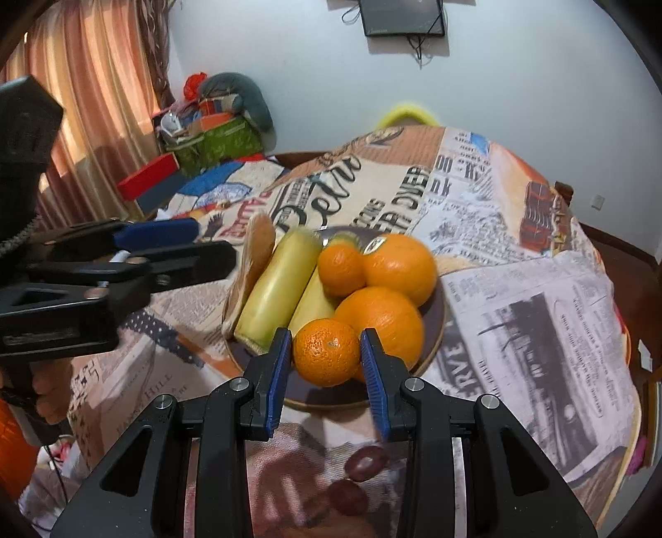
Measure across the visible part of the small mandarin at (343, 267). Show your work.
Real span ≈ 3.2 cm
Endpoints: (319, 277), (363, 260)
Apparent span = √((363 - 319)² + (277 - 260)²) = 47 px
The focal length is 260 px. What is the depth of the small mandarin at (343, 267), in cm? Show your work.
Depth = focal length × real span / apparent span = 260 × 3.2 / 47 = 17.7 cm
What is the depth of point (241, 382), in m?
0.078
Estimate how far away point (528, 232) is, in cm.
26.6
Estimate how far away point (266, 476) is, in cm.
12.3
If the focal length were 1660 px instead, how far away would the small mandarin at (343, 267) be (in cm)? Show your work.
Depth = focal length × real span / apparent span = 1660 × 3.2 / 47 = 113.0 cm
